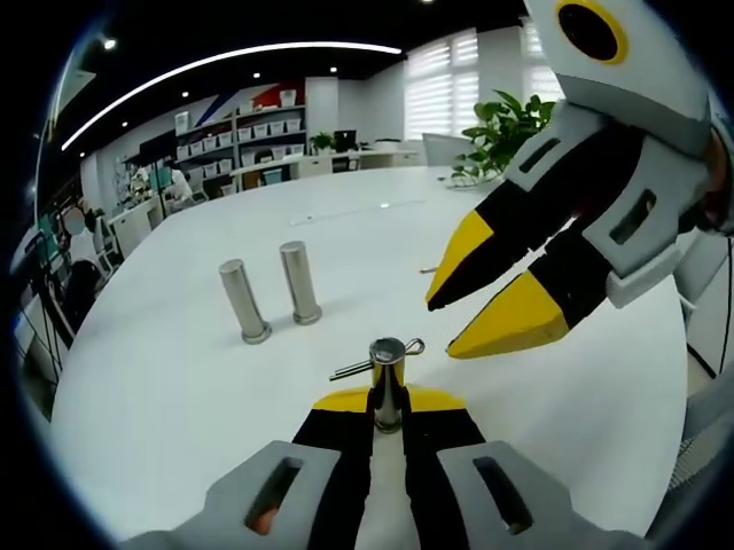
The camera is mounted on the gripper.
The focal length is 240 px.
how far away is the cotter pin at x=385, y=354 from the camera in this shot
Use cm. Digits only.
9.1
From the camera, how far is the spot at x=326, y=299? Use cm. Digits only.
22.0
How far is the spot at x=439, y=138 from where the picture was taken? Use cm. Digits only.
120.2
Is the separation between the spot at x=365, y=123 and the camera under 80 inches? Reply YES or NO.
NO
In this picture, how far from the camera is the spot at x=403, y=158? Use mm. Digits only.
2974
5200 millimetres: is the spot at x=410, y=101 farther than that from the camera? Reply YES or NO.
NO
